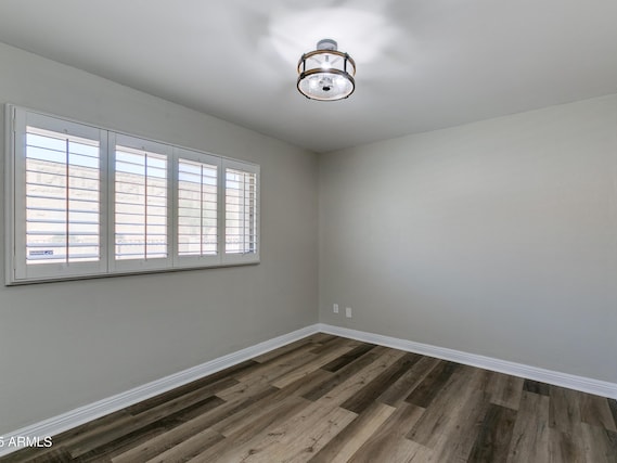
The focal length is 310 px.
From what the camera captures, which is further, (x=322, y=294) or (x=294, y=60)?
(x=322, y=294)

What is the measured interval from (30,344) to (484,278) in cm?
374

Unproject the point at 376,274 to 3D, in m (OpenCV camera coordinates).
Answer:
(0.86, 0.55, 3.91)

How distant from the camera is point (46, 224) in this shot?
6.94 ft

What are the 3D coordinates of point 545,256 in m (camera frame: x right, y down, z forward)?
(2.18, 0.23, 2.80)

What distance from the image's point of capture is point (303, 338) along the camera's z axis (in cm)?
410

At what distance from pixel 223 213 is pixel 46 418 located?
199 cm

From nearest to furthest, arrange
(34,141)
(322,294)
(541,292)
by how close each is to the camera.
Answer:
(34,141) < (541,292) < (322,294)

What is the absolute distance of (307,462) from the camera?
1.87 metres

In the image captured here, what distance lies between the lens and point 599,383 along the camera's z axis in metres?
2.56

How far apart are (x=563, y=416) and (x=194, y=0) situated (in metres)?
3.61

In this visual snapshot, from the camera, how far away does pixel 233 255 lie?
131 inches

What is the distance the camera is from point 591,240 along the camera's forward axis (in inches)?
102

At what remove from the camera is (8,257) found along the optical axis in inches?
79.0

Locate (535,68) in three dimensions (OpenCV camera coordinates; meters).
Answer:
(1.59, -1.14, 2.14)

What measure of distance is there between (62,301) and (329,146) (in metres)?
3.17

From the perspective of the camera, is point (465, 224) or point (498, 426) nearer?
point (498, 426)

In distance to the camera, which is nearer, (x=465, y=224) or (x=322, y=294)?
(x=465, y=224)

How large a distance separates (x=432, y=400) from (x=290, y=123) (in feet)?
9.46

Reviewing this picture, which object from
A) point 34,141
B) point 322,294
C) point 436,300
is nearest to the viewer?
point 34,141

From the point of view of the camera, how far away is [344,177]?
422cm

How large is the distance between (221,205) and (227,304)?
1017 millimetres

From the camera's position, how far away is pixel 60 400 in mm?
2216
